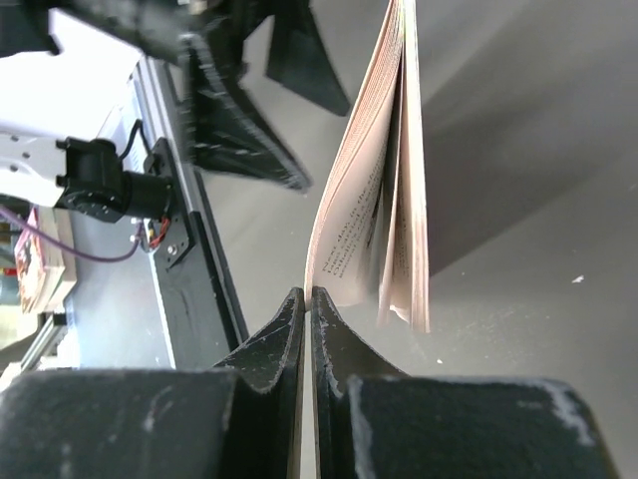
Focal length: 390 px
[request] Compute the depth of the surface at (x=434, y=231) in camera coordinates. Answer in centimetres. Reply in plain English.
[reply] The surface at (x=434, y=231) is at a depth of 29.3 centimetres.
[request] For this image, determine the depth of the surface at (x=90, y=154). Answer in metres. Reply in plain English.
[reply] The surface at (x=90, y=154) is at a depth of 0.466 metres.
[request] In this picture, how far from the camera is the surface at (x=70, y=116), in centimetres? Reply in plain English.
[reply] Seen from the camera, the surface at (x=70, y=116) lies at a depth of 74.9 centimetres.
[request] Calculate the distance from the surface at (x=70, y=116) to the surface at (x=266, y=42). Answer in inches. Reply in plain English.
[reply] From the surface at (x=70, y=116) to the surface at (x=266, y=42) it is 20.4 inches.
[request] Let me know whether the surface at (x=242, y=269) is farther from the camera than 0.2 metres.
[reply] yes
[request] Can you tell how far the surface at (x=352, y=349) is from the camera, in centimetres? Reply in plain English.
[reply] The surface at (x=352, y=349) appears at a camera distance of 8.8 centimetres.
